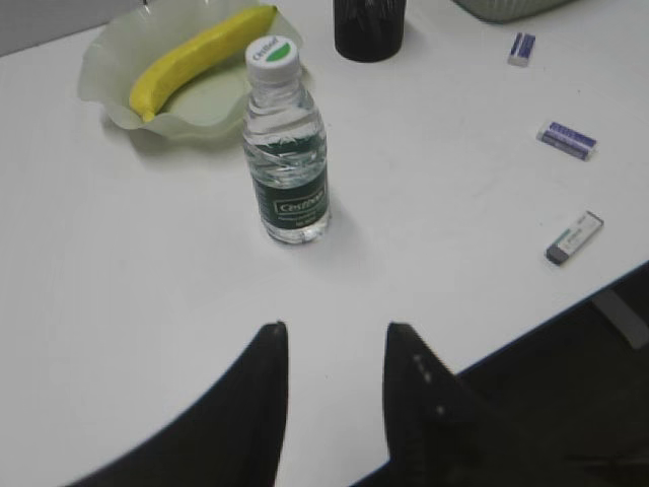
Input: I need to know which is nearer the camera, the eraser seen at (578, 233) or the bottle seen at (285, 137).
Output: the bottle
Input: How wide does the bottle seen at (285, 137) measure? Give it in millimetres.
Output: 53 millimetres
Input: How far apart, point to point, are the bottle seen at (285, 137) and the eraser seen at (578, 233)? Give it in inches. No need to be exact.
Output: 10 inches
